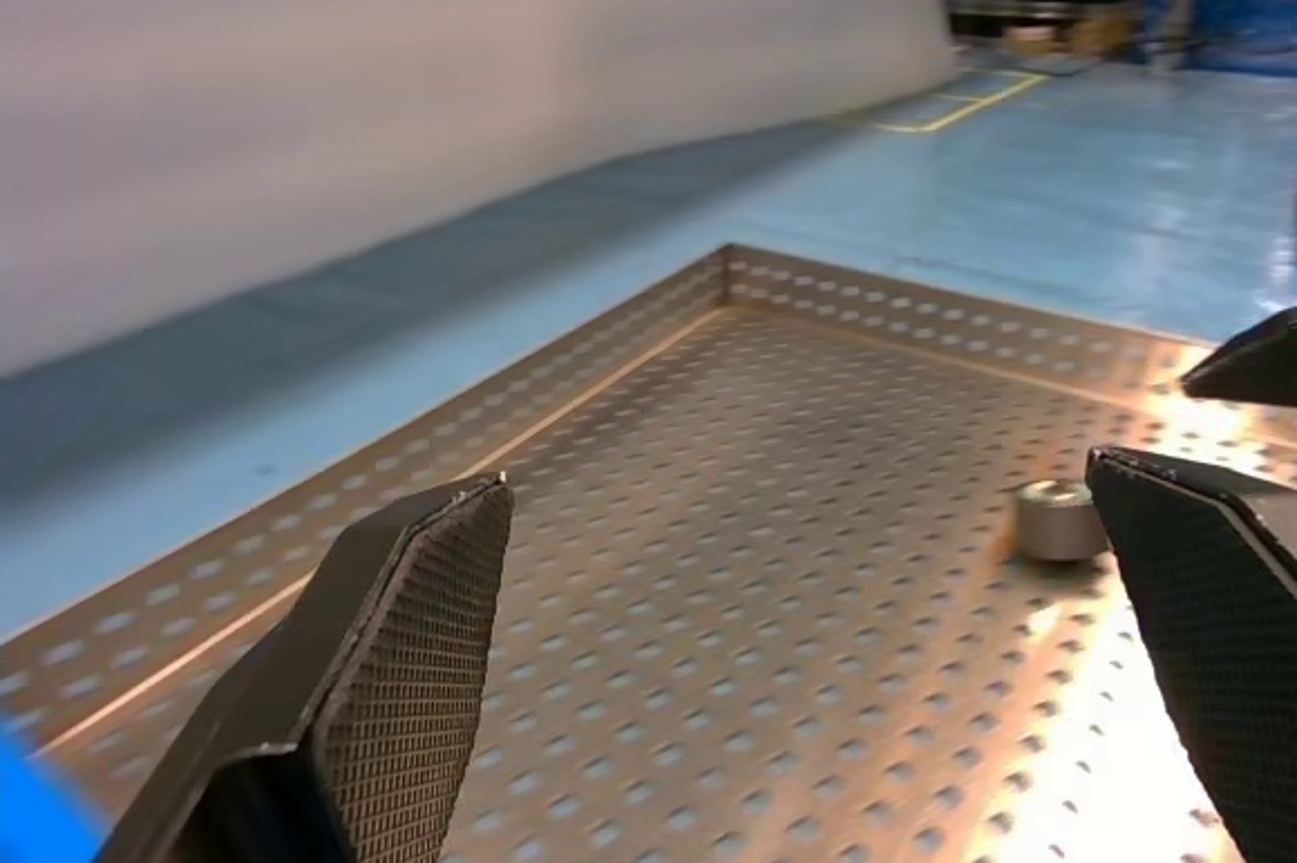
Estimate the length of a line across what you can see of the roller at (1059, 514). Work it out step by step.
Actual size ~ 3.1 cm
Edge pixels: (1059, 481), (1059, 562)
Size in the image = 562 - 481 = 81 px
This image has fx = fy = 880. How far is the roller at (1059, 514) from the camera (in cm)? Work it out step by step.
Depth = focal length * actual size / size in the image = 880 * 3.1 / 81 = 33.7 cm
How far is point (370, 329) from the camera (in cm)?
51.1
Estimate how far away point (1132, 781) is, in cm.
24.3
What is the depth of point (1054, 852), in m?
0.227
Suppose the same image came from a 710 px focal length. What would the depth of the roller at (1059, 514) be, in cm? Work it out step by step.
Depth = focal length * actual size / size in the image = 710 * 3.1 / 81 = 27.2 cm
